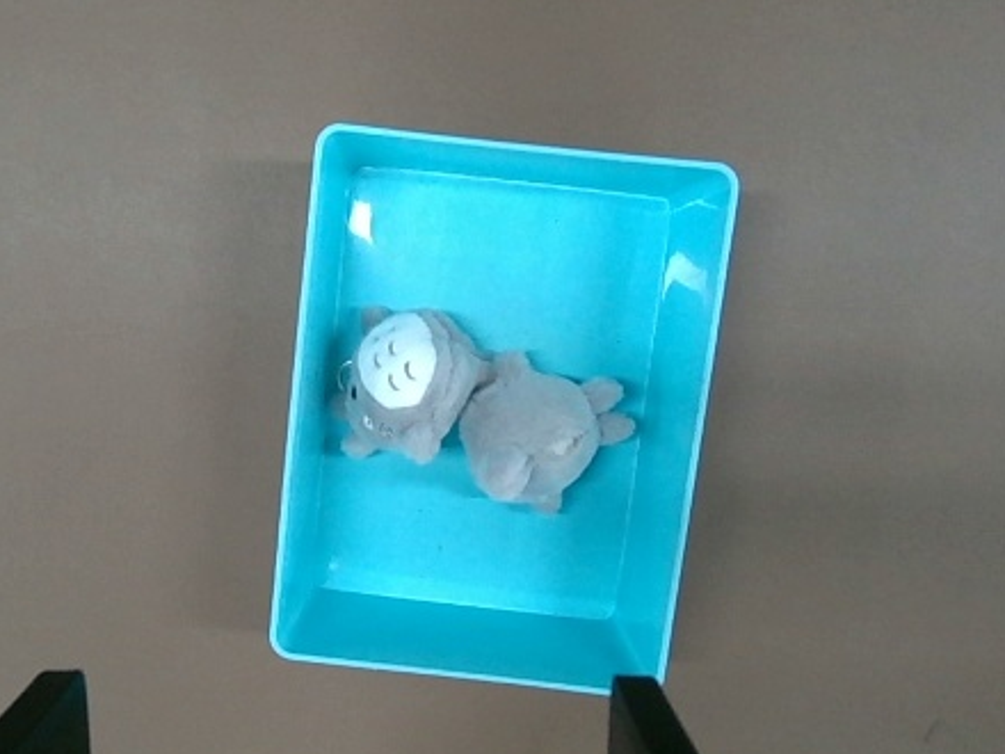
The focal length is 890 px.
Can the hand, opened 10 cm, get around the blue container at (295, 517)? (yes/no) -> No.
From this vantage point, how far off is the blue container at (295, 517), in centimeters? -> 56.0 cm.
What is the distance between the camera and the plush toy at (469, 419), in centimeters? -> 56.9 cm.
